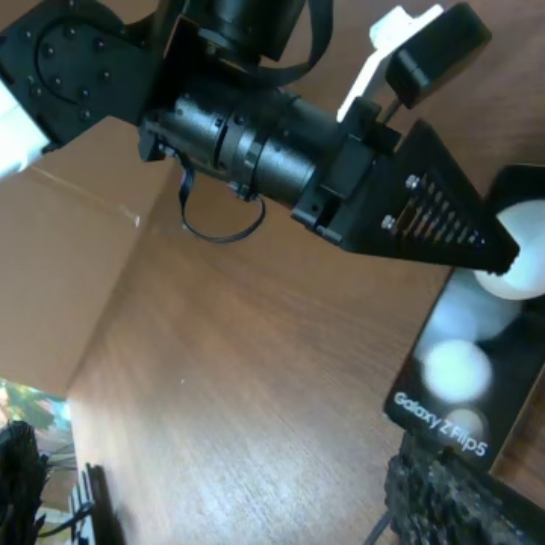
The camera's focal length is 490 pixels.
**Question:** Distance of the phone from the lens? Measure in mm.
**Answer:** The camera is 261 mm from the phone.

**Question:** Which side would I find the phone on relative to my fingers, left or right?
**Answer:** For the phone, it's right.

